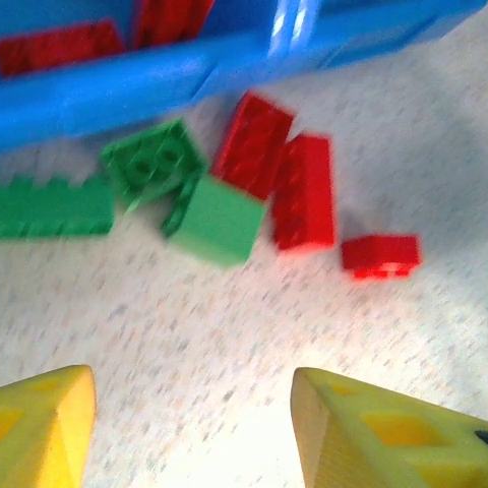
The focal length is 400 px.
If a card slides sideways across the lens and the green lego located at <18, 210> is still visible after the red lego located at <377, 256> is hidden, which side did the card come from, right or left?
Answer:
right
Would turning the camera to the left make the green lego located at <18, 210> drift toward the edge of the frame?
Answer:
no
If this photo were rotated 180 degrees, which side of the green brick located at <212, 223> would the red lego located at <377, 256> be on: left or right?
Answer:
left
